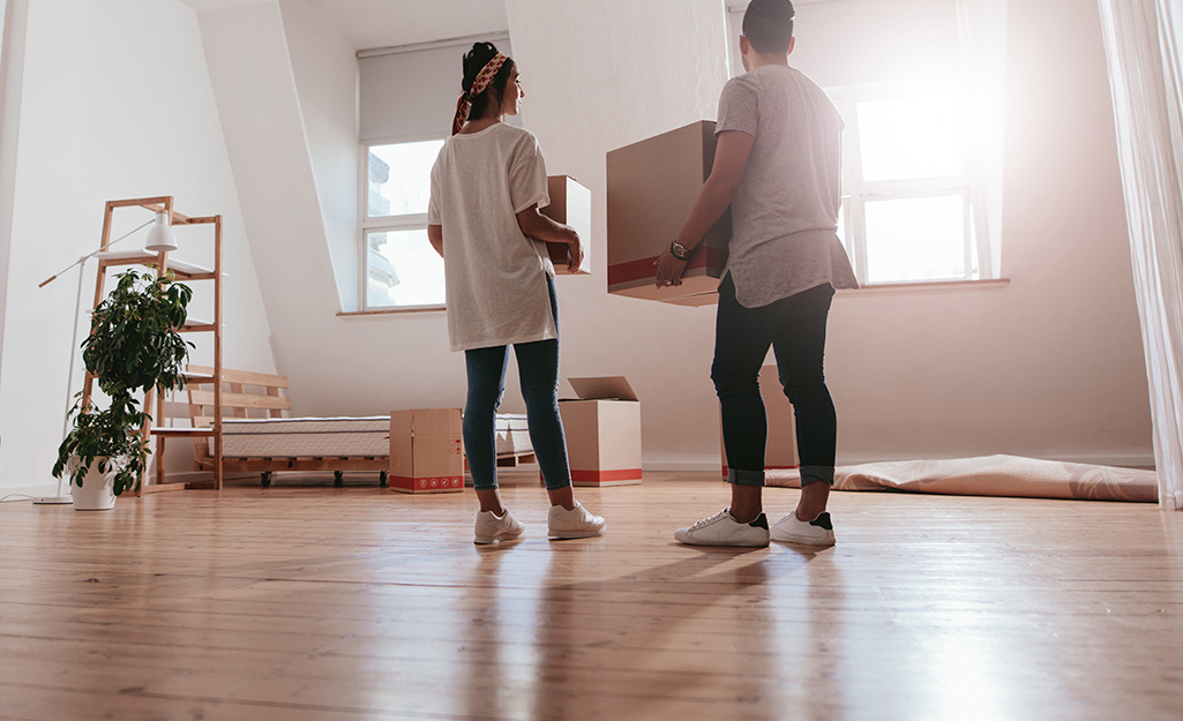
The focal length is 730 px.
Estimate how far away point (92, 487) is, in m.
2.537
